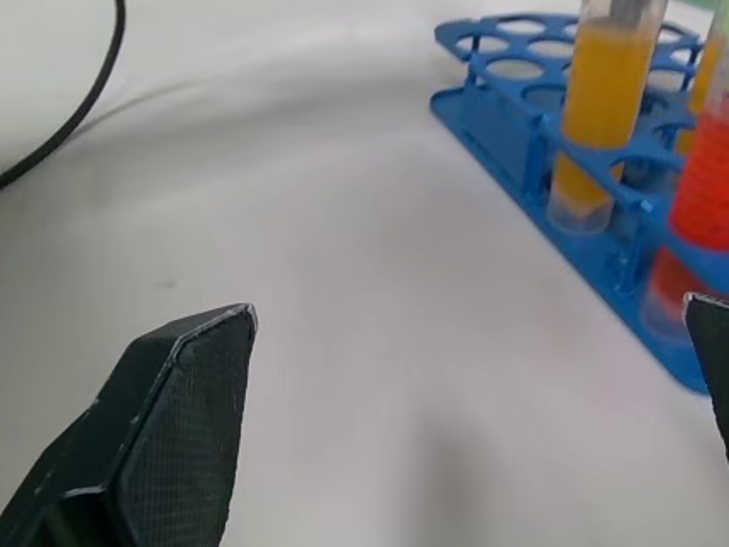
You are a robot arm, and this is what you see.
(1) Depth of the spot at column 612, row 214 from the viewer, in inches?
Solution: 10.9 in.
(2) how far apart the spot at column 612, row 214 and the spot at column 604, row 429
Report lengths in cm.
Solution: 11.2 cm.
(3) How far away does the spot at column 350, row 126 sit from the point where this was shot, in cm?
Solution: 35.7 cm.
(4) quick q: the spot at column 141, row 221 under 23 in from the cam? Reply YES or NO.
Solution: YES.
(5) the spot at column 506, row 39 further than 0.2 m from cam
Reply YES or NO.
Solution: YES.
